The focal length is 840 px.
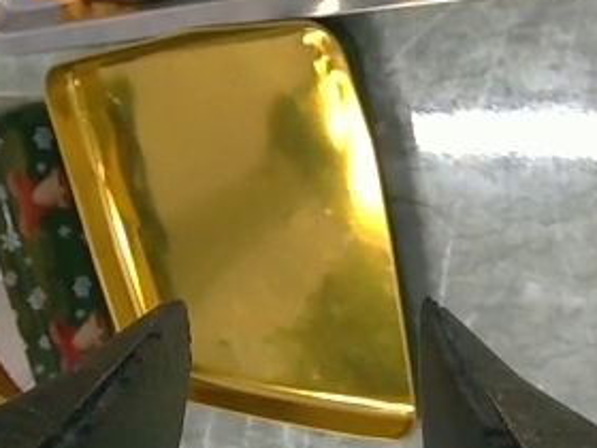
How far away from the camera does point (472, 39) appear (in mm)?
275

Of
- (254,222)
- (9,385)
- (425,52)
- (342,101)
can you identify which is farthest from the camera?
(9,385)

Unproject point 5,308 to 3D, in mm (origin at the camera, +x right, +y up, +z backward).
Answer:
(-162, -47, -470)

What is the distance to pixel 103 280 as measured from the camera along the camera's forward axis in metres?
0.427

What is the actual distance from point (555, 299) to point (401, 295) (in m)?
0.059

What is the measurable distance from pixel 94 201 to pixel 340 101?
158mm

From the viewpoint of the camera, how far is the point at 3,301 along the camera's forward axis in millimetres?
467

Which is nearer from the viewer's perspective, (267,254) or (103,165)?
(267,254)

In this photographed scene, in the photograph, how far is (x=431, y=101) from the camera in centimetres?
29.3

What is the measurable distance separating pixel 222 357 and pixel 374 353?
0.095 m

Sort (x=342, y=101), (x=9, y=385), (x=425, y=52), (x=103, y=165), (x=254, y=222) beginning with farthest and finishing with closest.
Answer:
1. (x=9, y=385)
2. (x=103, y=165)
3. (x=254, y=222)
4. (x=342, y=101)
5. (x=425, y=52)

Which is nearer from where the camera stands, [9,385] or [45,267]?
[45,267]

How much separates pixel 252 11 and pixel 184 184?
4.08 inches

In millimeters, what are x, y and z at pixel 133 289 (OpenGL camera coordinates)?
(-85, -33, -435)

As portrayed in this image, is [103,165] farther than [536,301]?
Yes

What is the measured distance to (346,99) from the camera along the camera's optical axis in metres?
0.312

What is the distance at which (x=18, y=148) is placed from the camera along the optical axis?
40.8 centimetres

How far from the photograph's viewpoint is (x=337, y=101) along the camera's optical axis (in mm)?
316

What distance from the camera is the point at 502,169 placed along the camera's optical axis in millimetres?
287

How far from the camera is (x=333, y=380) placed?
0.376 metres

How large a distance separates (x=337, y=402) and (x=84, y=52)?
0.656ft

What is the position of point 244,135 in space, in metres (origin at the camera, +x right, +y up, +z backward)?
(-0.023, 0.037, -0.353)

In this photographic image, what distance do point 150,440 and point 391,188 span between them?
0.209 meters
